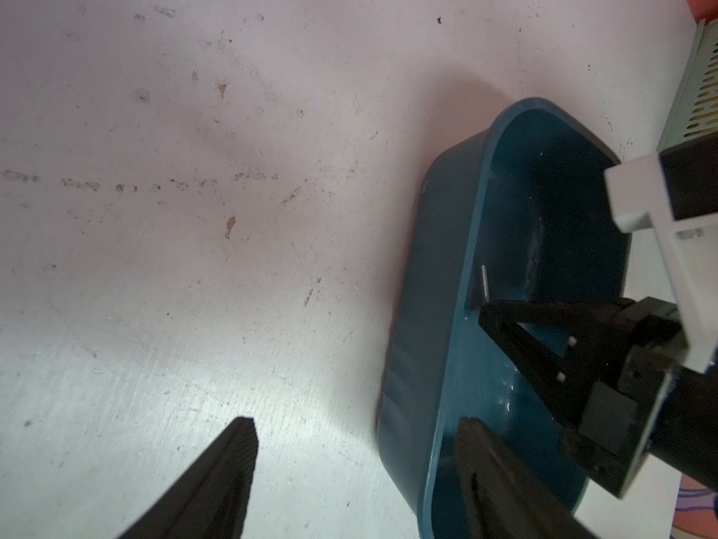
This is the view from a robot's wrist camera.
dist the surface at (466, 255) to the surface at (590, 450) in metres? 0.108 metres
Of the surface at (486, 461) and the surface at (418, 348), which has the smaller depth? the surface at (486, 461)
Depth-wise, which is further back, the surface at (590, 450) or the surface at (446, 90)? the surface at (446, 90)
